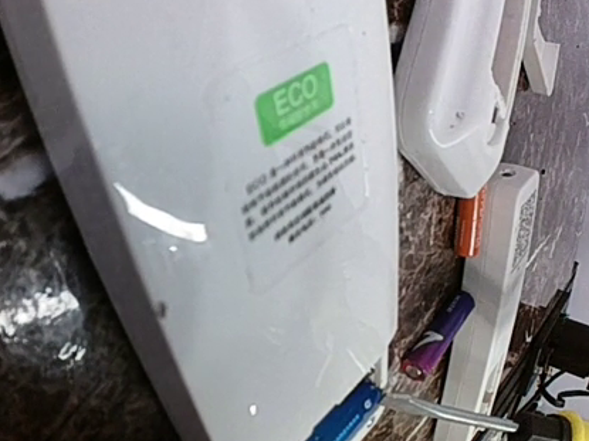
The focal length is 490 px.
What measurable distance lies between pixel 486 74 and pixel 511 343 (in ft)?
0.98

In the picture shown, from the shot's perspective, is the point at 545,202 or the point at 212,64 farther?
the point at 545,202

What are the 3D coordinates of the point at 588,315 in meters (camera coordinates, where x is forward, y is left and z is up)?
(0.697, -0.489, -0.145)

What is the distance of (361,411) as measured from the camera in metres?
0.12

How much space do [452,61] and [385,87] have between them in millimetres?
37

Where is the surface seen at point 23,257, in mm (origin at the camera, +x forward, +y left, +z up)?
(56, 35, -4)

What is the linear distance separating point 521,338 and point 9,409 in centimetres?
40.6

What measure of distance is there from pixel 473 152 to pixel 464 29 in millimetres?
30

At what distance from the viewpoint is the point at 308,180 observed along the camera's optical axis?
0.07 meters

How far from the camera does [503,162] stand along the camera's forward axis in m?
0.21

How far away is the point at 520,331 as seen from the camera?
1.193ft

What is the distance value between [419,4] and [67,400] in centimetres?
11.3

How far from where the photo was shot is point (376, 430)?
0.17 m

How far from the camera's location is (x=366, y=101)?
0.242 feet

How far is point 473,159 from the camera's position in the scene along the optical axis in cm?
11.6

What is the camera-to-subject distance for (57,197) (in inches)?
2.30

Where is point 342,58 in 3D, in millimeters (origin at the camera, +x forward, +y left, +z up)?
(67, -7, 23)

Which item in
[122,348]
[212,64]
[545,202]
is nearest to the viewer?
[212,64]

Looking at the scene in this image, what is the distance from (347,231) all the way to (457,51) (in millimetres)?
57

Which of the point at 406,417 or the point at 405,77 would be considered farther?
the point at 406,417

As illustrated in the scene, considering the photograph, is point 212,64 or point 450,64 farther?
point 450,64

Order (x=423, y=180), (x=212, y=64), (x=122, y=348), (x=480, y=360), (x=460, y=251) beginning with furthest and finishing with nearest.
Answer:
(x=480, y=360) > (x=460, y=251) > (x=423, y=180) > (x=122, y=348) > (x=212, y=64)

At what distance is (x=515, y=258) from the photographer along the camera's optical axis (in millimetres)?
177
